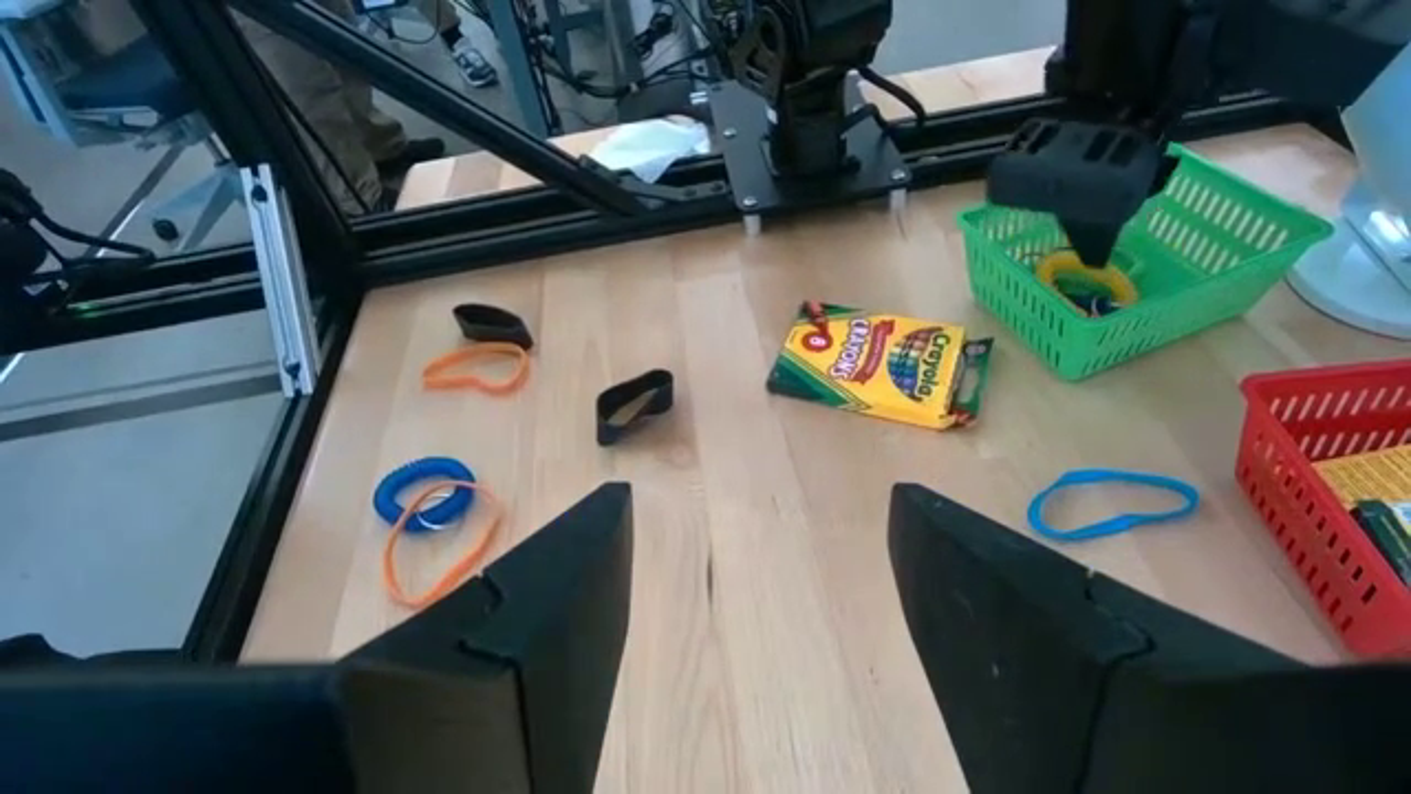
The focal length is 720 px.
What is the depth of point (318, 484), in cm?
41.4
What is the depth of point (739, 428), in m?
0.398
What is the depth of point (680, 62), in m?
2.260
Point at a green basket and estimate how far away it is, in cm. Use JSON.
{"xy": [1213, 241], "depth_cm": 41.6}
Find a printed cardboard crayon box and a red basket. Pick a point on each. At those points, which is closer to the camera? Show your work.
Printed cardboard crayon box: at (894, 367), depth ~ 39.9 cm
Red basket: at (1326, 411), depth ~ 31.1 cm
Compare the depths: 31.1 < 39.9
Closer: red basket
